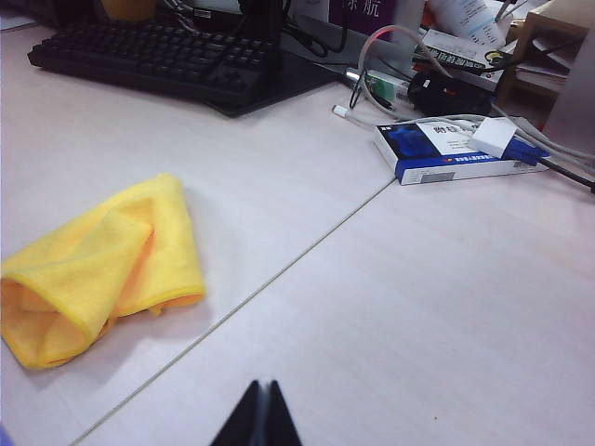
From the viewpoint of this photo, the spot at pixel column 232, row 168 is 0.48 m away.
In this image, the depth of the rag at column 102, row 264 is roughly 0.31 m.
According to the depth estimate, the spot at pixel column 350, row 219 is 0.43 m from the camera.
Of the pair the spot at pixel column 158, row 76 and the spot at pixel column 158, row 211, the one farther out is the spot at pixel column 158, row 76.
